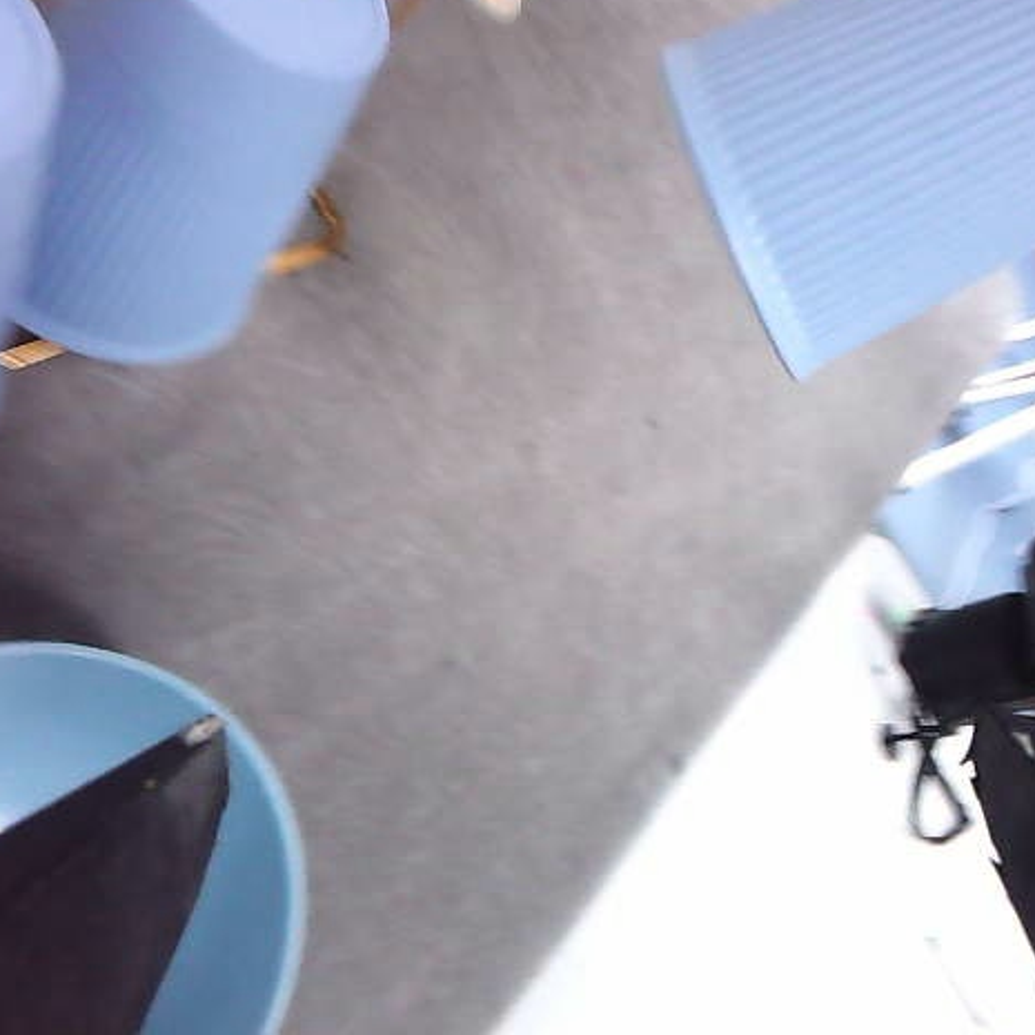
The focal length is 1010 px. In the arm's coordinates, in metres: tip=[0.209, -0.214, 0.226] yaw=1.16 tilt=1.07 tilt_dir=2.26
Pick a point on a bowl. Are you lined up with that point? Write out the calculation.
Bowl: pixel (261, 878)
Spot straight below the gripper: (84, 946)
Gap right in the image ≈ 0.024 m
Gap up in the image ≈ 0.012 m
Image right, in the arm's axes = (cos(yaw), sin(yaw)) = (cos(1.16), sin(1.16)) = (0.399, 0.917)
Image up, in the arm's axes = (-sin(yaw), cos(yaw)) = (-0.917, 0.399)
Move = gap right · image right + gap up · image up = 0.024 · (0.399, 0.917) + 0.012 · (-0.917, 0.399) = (-0.001, 0.027) m
New position = tip + move = (0.209, -0.214) + (-0.001, 0.027) = (0.208, -0.187) m
Length of the move = √((-0.001)² + 0.027²) = 0.027 m
Lined up (within 0.02 m)? 0.027 ≥ 0.02, so no
